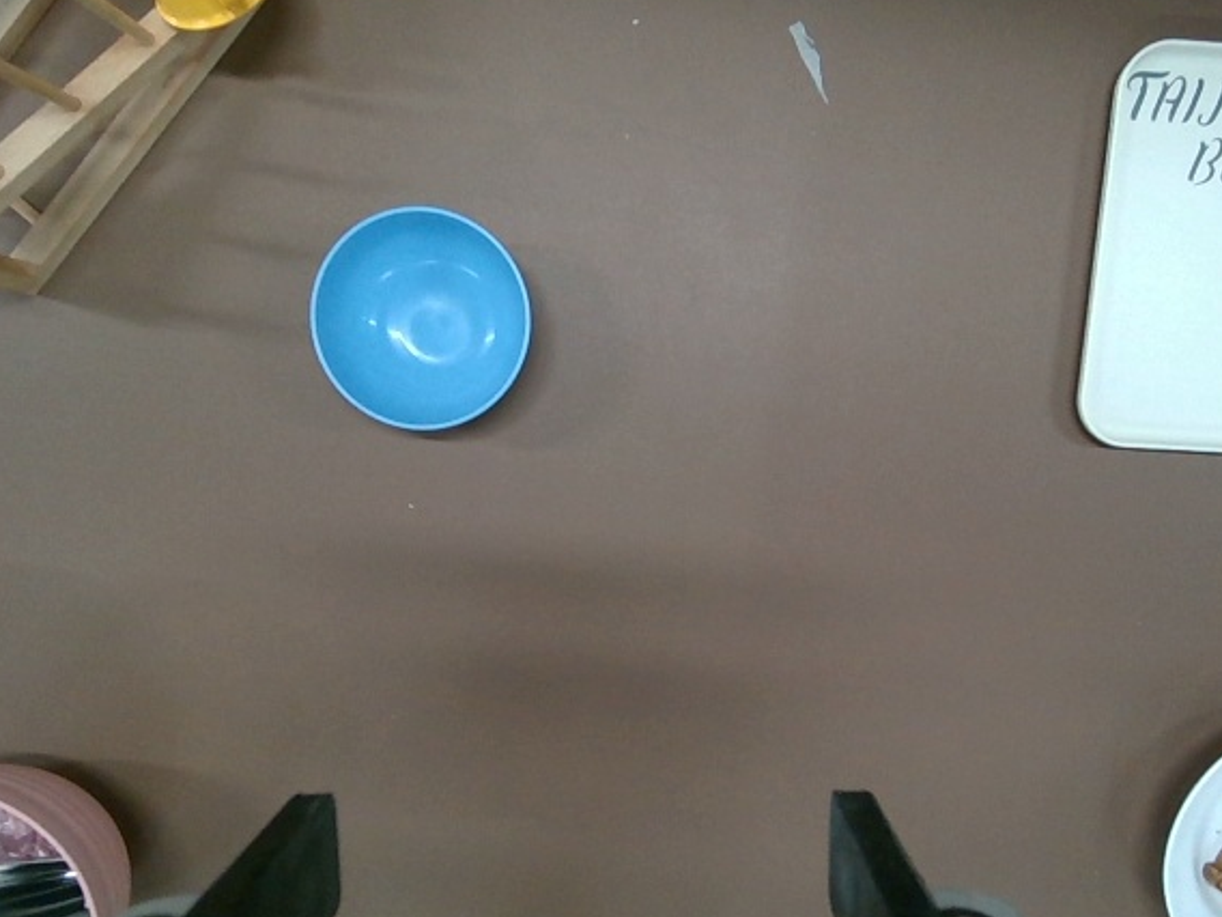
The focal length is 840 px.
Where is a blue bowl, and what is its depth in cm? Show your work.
Position in the image: (420, 295)
Edges: (420, 207), (420, 429)
Apparent size = 429 - 207 = 222 px
Physical size: about 13.6 cm
Distance from the camera = focal length * physical size / apparent size = 840 * 13.6 / 222 = 51.5 cm
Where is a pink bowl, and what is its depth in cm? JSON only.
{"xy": [65, 816], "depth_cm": 52.2}
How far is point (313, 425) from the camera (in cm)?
56.4
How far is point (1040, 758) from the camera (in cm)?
60.1
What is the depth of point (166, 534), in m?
0.573
